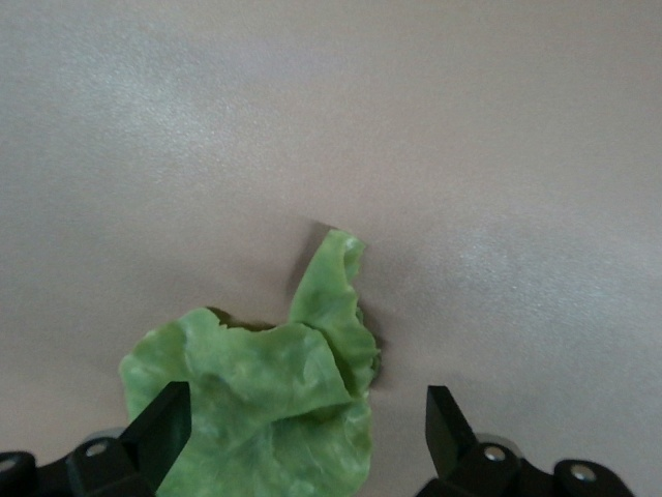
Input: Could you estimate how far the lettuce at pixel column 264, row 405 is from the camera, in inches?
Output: The depth is 6.2 inches.
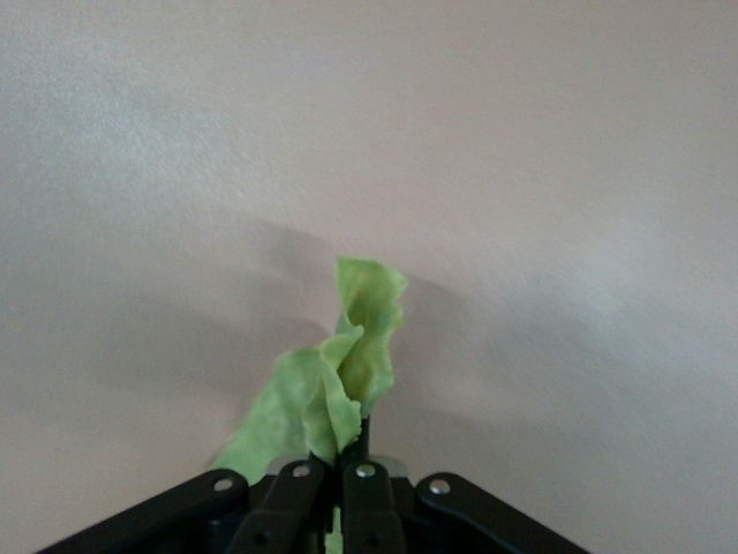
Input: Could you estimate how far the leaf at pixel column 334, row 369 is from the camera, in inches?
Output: The depth is 5.7 inches.
